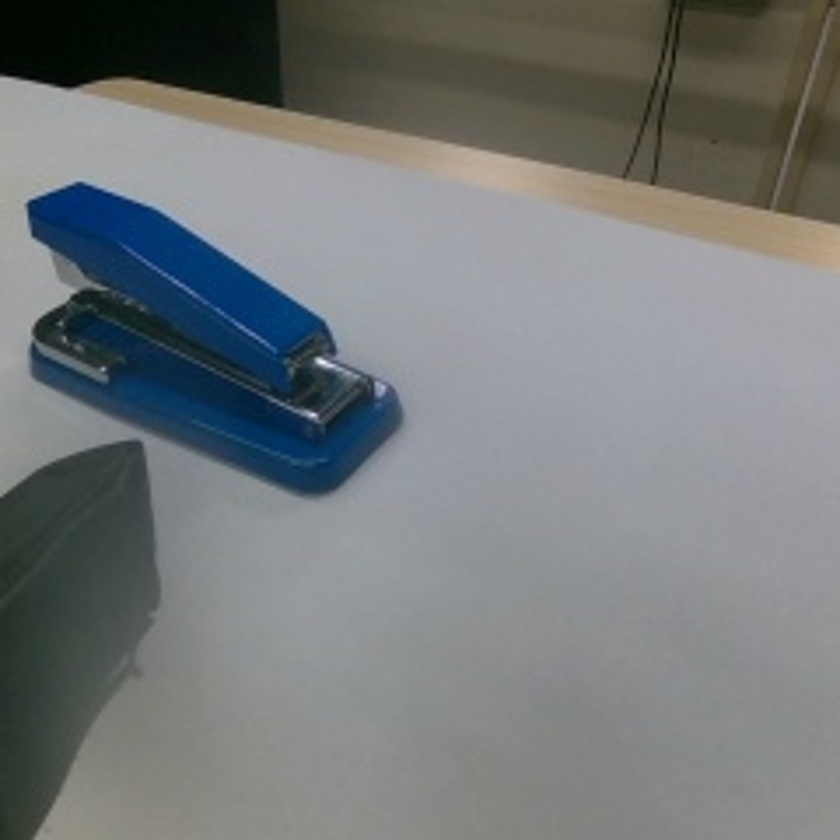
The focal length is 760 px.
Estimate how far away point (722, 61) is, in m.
1.283
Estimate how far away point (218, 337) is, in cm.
22.3
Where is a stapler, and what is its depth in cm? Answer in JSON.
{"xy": [180, 341], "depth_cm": 24.0}
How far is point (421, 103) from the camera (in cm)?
155.8
